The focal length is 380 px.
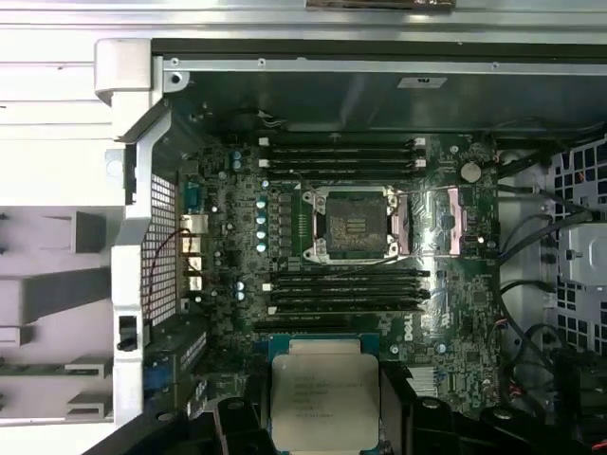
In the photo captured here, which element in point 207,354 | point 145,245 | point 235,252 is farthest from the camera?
point 235,252

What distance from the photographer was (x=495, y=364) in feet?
1.21

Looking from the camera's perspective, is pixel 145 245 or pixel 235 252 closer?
pixel 145 245

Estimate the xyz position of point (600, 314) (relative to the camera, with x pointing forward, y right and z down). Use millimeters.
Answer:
(325, 261, 72)

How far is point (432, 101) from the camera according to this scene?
294 mm

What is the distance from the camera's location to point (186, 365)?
27.7 cm

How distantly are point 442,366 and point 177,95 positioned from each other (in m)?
0.33

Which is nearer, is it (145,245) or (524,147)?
(145,245)

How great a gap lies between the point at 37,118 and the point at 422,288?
0.42 meters

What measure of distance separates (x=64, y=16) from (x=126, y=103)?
0.26 metres

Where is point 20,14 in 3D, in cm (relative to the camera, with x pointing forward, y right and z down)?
(37.9, -28.9, -22.2)

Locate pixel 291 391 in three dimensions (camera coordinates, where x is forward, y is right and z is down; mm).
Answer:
(144, -5, 62)

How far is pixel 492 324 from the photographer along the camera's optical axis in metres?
0.37

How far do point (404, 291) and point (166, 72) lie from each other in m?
0.28

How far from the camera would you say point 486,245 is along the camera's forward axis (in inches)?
14.61

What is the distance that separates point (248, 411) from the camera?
0.10m

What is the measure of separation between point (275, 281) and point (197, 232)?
0.09 meters

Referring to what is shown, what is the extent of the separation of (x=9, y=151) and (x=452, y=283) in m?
0.47

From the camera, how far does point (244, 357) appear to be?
35.5 cm

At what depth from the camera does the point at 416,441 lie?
0.10m

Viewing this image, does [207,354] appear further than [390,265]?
No

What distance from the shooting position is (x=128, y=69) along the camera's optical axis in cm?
21.3

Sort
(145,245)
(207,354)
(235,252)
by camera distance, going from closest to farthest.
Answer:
1. (145,245)
2. (207,354)
3. (235,252)
